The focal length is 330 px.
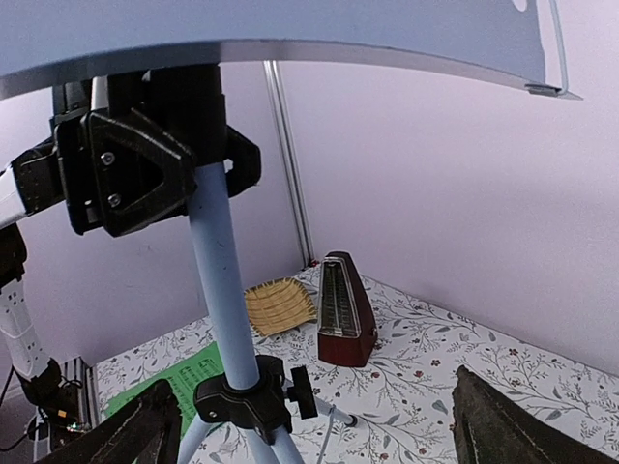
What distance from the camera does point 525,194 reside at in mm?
448

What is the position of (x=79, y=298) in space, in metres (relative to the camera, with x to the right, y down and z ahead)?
(-0.564, 0.165, 0.657)

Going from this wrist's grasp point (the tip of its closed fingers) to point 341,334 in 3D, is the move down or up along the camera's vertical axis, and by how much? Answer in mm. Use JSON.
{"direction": "down", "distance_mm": 127}

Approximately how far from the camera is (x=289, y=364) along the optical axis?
0.586 metres

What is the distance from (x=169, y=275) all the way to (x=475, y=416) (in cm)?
83.0

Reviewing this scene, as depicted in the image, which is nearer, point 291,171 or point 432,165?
point 432,165

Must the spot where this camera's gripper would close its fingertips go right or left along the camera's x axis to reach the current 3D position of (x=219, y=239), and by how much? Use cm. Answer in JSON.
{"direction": "left", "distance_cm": 3.9}

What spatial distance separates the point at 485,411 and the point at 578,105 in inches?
18.58

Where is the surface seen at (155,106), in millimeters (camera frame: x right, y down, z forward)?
(-63, -50, 116)

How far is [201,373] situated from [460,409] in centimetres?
60.9

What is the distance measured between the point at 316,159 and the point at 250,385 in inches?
29.48

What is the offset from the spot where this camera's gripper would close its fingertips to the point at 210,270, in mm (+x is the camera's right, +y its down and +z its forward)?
(-43, -36, 39)

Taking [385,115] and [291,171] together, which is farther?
[291,171]

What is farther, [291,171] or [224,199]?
[291,171]

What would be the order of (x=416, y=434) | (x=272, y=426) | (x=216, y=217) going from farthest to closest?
(x=416, y=434), (x=272, y=426), (x=216, y=217)

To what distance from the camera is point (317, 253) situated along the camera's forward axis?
1007mm

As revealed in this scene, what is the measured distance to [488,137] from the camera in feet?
1.546

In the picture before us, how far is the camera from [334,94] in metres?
0.723

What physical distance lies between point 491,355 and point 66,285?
0.921m

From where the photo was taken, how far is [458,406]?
0.292 feet

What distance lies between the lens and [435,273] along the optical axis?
0.657m

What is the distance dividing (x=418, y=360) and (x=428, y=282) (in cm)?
19.8

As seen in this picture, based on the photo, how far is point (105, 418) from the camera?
18.62 inches

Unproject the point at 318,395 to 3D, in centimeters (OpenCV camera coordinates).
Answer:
(1.3, 27.5, 50.3)

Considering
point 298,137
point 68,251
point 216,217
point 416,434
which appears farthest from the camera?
point 298,137

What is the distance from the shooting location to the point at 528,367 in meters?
0.439

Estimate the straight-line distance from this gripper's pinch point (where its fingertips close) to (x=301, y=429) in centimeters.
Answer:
42.6
